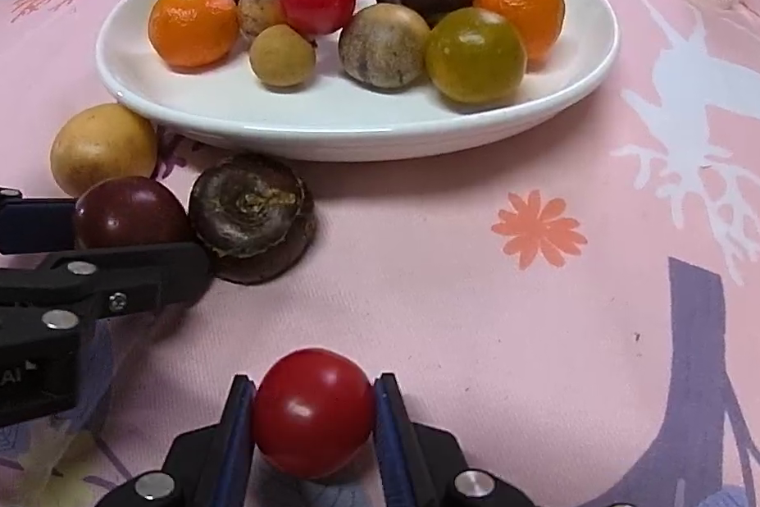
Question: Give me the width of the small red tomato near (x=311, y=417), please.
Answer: approximately 1.1 inches

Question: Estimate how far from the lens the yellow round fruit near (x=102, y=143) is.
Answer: approximately 6.8 inches

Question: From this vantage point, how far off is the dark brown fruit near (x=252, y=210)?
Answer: approximately 6.1 inches

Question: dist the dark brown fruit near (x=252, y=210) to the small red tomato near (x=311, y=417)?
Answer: approximately 2.9 inches

